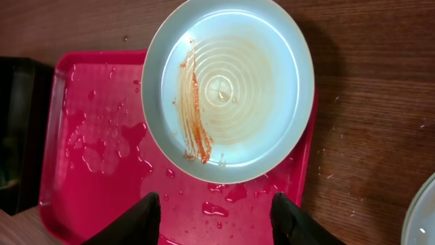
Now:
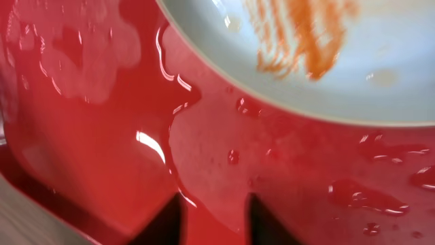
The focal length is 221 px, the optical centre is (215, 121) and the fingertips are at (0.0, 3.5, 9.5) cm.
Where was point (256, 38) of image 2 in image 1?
[185, 144]
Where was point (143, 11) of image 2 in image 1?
[132, 133]
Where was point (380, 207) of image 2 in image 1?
[219, 213]
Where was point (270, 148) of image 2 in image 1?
[179, 192]
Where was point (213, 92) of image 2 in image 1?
[158, 167]
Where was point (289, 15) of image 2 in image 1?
[194, 138]
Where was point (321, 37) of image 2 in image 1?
[204, 148]
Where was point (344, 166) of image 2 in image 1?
[204, 195]
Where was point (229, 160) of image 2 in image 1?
[165, 199]
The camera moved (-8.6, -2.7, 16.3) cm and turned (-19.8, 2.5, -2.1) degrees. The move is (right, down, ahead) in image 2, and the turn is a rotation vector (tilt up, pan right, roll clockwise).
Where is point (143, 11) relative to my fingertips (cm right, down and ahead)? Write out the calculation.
In image 1: (132, 133)
Lens distortion: small
Corrected for the turn = (132, 133) rotated by (19.8, -2.5, 2.1) degrees = (118, 51)
Shift in y = 51 - 11 = 40 px
Pixels from centre = 51 - 121 = -70 px
Depth = (focal length · move down - pixels from centre · move ahead) / shift = (221 · (-2.7) - (-70) · 16.3) / 40 = (-596.7 - (-1141)) / 40 = 544.3 / 40 = 13.6 cm
Right of the camera = (x - centre x) · depth / focal length = (143 - 215) · 13.6 / 221 = -4.4 cm
Down from the camera = (y - centre y) · depth / focal length = (11 - 121) · 13.6 / 221 = -6.8 cm
Offset = (right, down, depth) - fingertips = (-4.4, -6.8, 13.6) - (0.0, 3.5, 9.5) = (-4.4, -10.3, 4.1) cm
Between the fingers? no
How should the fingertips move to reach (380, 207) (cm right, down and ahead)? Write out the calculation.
In image 1: (219, 213)
Lens distortion: small
Corrected for the turn = (219, 213) rotated by (19.8, -2.5, 2.1) degrees = (208, 132)
Shift in x = 208 - 380 = -172 px
Pixels from centre = 208 - 215 = -7 px
Depth = (focal length · move right - pixels from centre · move ahead) / shift = (221 · (-8.6) - (-7) · 16.3) / (-172) = (-1900.6 - (-114.1)) / (-172) = -1786.5 / (-172) = 10.4 cm
Right of the camera = (x - centre x) · depth / focal length = (380 - 215) · 10.4 / 221 = 7.8 cm
Down from the camera = (y - centre y) · depth / focal length = (207 - 121) · 10.4 / 221 = 4.0 cm
Offset = (right, down, depth) - fingertips = (7.8, 4.0, 10.4) - (0.0, 3.5, 9.5) = (7.8, 0.5, 0.9) cm
Between the fingers? no
